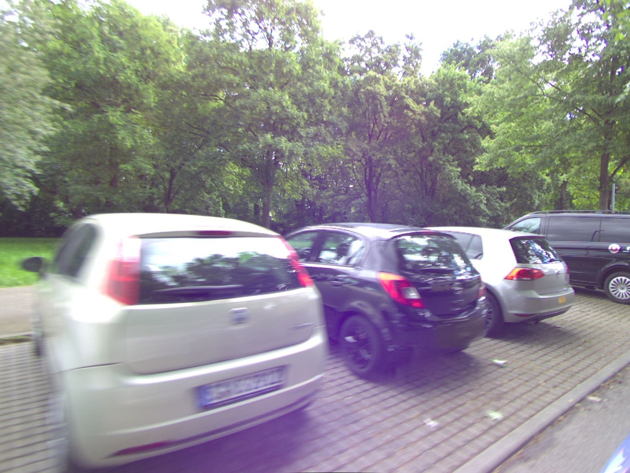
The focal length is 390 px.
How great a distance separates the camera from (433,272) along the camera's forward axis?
3.71 meters

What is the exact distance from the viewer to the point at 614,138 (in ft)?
39.1

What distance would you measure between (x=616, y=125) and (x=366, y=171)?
529 inches

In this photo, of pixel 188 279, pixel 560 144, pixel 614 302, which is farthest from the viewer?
pixel 560 144

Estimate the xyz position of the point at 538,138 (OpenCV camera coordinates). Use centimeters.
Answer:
(691, -290, 1167)

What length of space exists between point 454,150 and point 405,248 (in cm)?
1973

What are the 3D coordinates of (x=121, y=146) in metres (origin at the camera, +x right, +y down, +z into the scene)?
(-8.07, -3.65, 16.76)

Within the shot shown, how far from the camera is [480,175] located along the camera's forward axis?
1022 inches

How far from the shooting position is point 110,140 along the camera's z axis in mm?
17820

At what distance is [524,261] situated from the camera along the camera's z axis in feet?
16.6

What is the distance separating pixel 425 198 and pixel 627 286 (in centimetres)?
1569

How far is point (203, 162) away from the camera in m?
18.4

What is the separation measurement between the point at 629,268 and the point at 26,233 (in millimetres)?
41461

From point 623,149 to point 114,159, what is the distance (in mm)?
19353

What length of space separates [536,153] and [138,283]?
11.3 meters

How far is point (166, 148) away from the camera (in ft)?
62.7

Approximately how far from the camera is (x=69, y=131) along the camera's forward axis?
17777 mm

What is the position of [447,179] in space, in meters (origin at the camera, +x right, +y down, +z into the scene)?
(7.17, -2.97, 20.75)

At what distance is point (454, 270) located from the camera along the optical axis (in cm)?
389

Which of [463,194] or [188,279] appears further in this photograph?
[463,194]

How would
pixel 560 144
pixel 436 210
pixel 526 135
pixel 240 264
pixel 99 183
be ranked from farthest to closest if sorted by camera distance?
pixel 436 210, pixel 99 183, pixel 526 135, pixel 560 144, pixel 240 264

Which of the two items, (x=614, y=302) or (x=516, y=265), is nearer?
(x=516, y=265)

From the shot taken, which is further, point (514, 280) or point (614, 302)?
point (614, 302)
